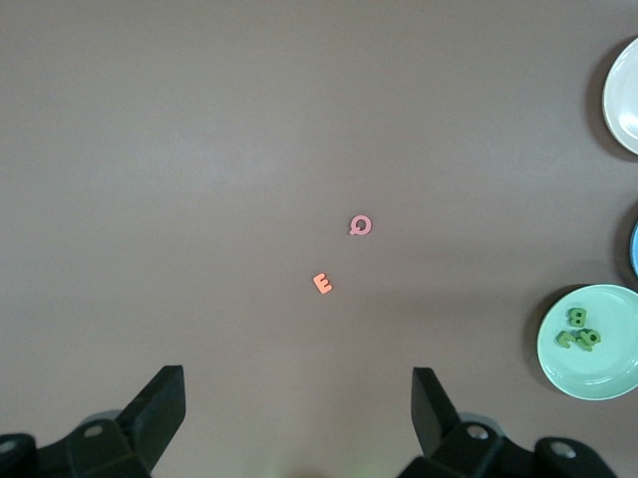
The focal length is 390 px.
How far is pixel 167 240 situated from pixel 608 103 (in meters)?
0.74

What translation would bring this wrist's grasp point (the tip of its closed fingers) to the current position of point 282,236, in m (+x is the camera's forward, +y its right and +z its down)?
(0.491, -0.057, -0.074)

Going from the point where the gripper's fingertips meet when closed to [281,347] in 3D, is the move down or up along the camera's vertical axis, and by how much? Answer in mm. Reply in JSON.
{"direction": "down", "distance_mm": 120}

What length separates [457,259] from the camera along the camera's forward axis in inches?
25.56

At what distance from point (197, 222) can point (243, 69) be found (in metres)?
0.26

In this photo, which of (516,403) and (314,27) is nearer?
(314,27)

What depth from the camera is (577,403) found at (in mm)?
673

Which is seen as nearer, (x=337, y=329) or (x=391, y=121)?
(x=391, y=121)

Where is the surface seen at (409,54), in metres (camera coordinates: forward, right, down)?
(0.612, 0.139, -0.301)

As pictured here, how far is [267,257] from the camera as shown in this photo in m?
0.66

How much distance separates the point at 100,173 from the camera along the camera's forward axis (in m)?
0.65

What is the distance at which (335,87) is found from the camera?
0.62 m

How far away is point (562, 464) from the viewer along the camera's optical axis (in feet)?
0.30

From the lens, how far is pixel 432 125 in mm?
625

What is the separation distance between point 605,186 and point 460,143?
0.25 m

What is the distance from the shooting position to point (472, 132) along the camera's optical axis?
2.046 feet

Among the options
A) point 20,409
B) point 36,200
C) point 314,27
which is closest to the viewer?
point 314,27

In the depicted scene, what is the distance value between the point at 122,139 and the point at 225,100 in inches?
7.44

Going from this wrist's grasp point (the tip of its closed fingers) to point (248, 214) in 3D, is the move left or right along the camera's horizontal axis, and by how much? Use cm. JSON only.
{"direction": "left", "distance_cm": 11.4}

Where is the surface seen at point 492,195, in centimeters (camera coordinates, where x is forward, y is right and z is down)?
(63.5, 28.1, -7.9)

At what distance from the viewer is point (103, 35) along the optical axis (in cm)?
62.5

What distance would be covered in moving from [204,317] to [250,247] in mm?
150

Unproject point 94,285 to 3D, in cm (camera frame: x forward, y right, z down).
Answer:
(67.8, -40.3, 7.4)

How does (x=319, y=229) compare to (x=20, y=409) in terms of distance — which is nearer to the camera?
(x=319, y=229)

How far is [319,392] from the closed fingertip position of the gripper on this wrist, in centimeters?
56.1

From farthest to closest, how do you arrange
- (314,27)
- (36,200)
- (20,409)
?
(20,409) > (36,200) > (314,27)

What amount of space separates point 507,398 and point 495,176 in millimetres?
389
